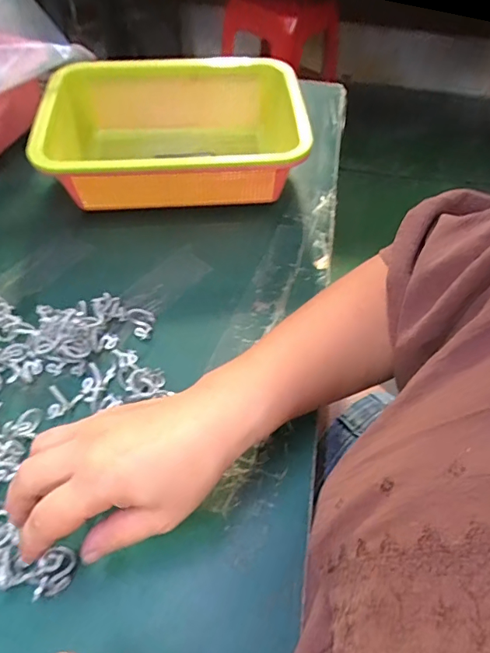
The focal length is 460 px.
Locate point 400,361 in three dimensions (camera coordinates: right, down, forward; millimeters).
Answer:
(103, 24, 302)

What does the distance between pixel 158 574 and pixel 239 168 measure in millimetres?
339

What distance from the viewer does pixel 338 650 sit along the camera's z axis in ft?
0.664

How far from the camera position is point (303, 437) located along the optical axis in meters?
0.348

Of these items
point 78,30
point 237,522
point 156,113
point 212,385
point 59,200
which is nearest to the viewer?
point 212,385

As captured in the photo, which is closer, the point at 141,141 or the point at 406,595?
the point at 406,595

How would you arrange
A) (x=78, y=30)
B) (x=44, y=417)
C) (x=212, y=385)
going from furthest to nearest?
(x=78, y=30) → (x=44, y=417) → (x=212, y=385)

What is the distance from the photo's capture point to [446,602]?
172mm

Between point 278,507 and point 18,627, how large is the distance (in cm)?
17.6

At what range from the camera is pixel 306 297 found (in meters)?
0.435

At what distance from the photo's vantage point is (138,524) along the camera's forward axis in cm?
25.0

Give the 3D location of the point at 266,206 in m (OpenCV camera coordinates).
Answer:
(0.023, -0.131, 0.494)

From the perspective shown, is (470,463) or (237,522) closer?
(470,463)

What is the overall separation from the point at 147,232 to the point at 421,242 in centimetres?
27.8

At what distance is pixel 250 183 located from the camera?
1.471ft

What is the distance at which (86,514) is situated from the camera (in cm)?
23.2

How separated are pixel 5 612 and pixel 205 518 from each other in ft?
0.433

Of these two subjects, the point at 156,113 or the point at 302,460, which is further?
the point at 156,113

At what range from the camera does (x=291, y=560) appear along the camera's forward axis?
0.301 m

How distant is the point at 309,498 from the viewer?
324 mm

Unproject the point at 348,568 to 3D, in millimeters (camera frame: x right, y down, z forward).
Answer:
(50, 117, 219)

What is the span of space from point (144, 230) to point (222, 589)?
33.6 cm

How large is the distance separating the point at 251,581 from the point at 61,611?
0.392 ft
